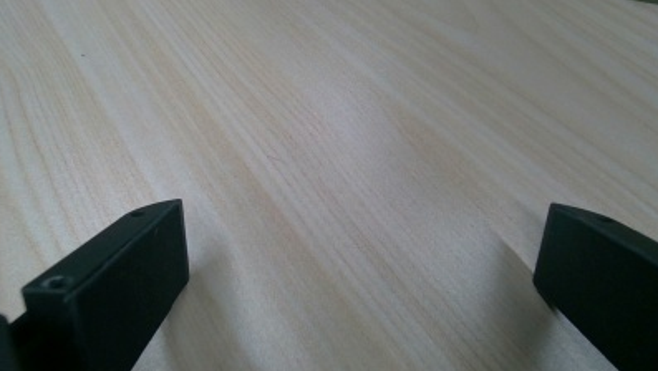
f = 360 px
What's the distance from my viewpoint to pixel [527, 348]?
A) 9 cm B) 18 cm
A
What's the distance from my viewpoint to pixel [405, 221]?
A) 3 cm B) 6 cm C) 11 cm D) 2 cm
C
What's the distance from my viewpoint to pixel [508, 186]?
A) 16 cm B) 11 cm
B
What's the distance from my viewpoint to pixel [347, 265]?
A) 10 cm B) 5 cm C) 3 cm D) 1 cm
A
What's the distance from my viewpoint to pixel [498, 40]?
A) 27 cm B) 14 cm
B
